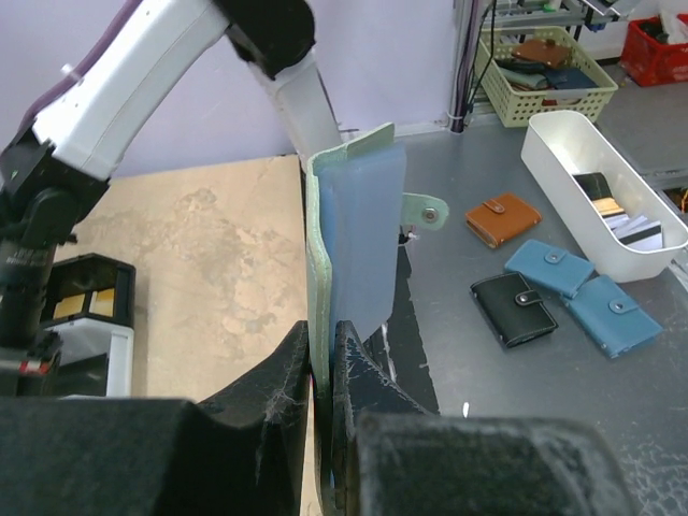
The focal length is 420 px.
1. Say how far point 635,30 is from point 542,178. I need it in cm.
236.6
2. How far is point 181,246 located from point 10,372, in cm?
38.6
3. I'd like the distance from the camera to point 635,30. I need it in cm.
234.9
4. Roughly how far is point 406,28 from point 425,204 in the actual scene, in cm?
63.0
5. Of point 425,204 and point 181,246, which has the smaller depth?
point 425,204
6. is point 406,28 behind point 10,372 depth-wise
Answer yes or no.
Yes.
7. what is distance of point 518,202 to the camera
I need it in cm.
71.0
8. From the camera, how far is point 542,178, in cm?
73.9
